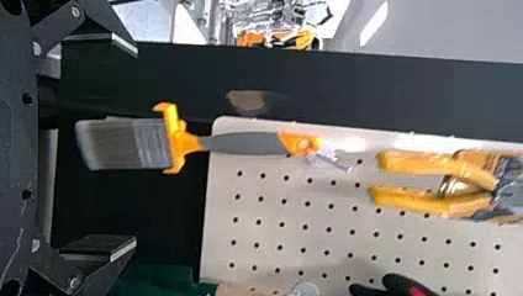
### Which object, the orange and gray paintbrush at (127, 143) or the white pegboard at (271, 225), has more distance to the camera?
white pegboard

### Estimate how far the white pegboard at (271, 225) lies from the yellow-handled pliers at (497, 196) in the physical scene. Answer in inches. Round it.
9

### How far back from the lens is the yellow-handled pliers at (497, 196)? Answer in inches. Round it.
9

